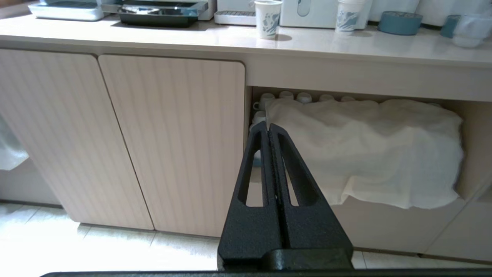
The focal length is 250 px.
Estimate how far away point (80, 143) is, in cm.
87.0
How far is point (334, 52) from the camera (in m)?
0.62
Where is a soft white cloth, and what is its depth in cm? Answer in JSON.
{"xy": [381, 152], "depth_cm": 88.4}
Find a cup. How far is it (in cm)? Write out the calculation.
Pixel: (263, 25)
Edge pixels: (255, 19), (278, 19)
Apparent span = 278 - 255 = 23 px
Actual span ~ 6.1 cm
Distance from the camera = focal length * actual span / apparent span = 250 * 6.1 / 23 = 66.3 cm
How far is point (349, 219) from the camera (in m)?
0.99
